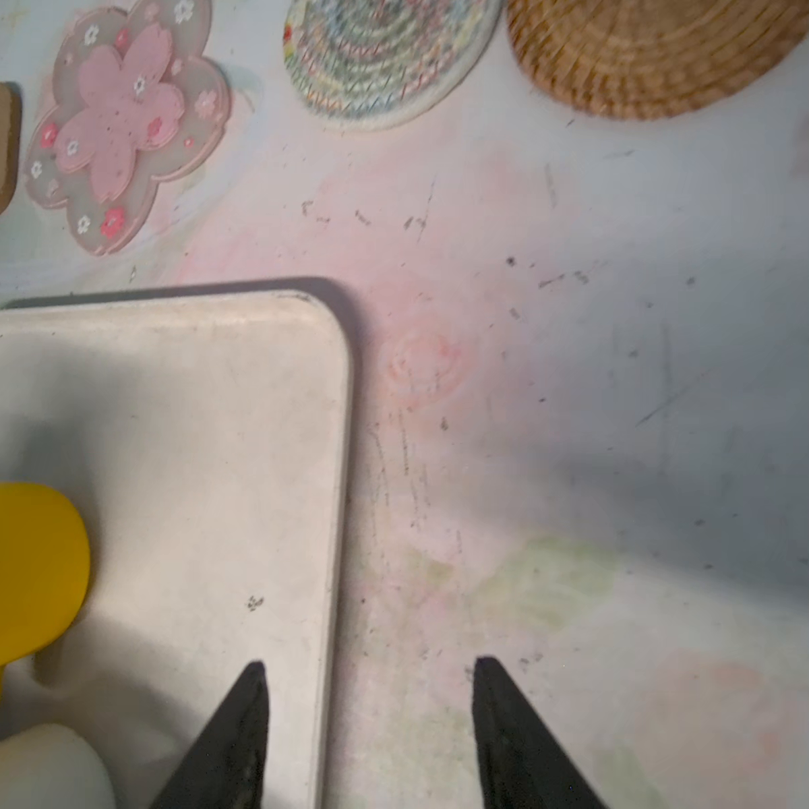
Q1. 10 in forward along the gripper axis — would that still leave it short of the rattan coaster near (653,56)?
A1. no

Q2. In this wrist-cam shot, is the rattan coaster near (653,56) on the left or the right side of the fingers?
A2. right

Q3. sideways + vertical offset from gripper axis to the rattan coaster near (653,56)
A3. right by 4.3 in, up by 4.9 in

